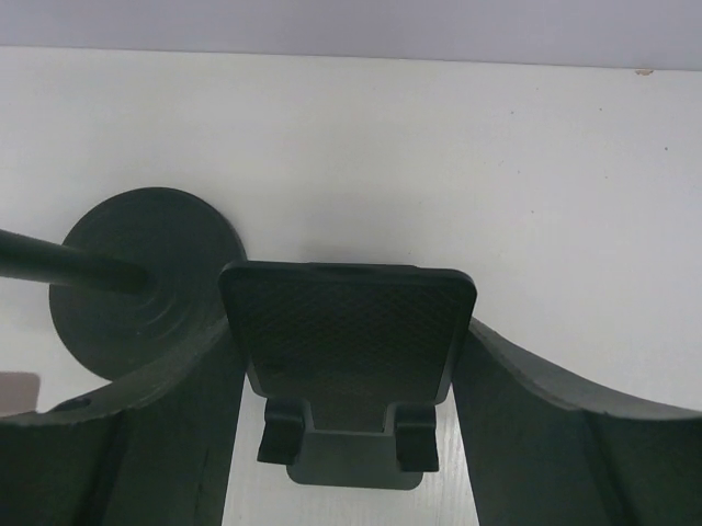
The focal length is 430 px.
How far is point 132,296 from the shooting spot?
235 millimetres

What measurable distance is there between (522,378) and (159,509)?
7.4 cm

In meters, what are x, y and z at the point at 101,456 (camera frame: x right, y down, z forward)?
(-0.036, 0.027, 0.061)

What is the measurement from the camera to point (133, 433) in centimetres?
7.0

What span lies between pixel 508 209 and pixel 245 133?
6.57 inches

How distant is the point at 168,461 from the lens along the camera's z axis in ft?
0.27

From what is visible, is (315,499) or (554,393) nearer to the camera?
(554,393)

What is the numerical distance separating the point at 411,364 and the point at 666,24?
233mm

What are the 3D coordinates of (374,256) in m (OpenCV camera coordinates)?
(0.013, -0.007, 0.247)

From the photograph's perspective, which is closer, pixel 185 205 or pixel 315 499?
pixel 315 499

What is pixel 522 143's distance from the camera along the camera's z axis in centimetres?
25.3

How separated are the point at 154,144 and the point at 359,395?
221 mm

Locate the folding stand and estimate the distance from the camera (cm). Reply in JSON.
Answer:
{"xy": [346, 301], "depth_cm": 11.0}

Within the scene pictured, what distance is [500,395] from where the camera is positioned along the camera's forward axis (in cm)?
9.5

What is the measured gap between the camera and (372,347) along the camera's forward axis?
0.399 ft

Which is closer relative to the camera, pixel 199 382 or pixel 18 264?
pixel 199 382

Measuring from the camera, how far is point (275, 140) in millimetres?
266

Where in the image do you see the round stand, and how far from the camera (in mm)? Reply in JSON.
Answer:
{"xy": [137, 279], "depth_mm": 229}

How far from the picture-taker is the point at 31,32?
0.913 ft
